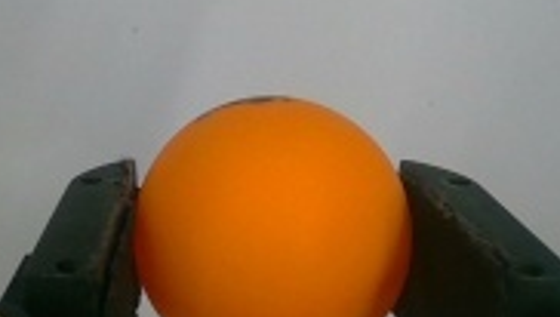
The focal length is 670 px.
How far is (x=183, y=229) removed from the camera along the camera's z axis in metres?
0.080

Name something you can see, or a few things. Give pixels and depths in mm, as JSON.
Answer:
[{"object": "orange ball", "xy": [272, 232], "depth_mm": 77}]

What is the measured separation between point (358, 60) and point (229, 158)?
0.213 metres

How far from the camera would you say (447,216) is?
0.272ft

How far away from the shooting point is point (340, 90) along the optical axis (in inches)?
11.20

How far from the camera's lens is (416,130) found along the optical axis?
0.933 ft

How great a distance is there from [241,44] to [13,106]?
0.334ft

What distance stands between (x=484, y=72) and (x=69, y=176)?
7.06 inches

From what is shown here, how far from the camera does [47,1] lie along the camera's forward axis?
0.283m

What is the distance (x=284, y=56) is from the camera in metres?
0.285

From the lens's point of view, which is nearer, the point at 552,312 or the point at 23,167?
the point at 552,312

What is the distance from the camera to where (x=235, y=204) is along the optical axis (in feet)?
0.255

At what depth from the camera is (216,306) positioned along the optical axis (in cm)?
7.9

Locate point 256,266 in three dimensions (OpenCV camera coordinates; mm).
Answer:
(-3, 12, 77)

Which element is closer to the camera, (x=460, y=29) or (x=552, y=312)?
(x=552, y=312)

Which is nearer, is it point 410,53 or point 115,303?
point 115,303

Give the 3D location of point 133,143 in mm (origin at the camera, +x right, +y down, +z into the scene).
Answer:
(-63, -6, 281)

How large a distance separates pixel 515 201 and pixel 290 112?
8.60 inches
